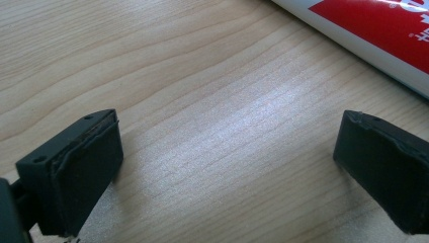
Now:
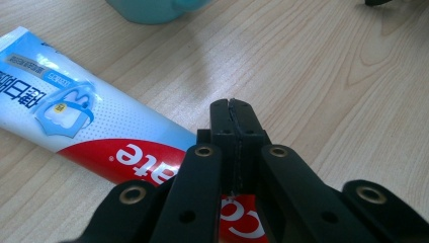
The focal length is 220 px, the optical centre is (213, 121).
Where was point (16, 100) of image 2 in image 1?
out of view
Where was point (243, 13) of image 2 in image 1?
out of view
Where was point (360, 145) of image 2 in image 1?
out of view
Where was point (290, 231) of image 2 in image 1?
on the gripper
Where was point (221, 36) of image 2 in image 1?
out of view
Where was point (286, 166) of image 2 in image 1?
on the gripper
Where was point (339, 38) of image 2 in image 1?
out of view
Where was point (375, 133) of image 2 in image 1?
out of view
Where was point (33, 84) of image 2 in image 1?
out of view
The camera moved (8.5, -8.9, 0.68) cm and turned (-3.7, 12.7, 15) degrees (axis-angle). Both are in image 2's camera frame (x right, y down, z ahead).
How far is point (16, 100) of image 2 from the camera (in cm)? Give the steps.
Match in image 1: out of view, so can't triangulate
Estimated depth ≈ 10.5 cm
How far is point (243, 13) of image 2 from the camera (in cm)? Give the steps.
Match in image 1: out of view, so can't triangulate
Estimated depth ≈ 17.5 cm
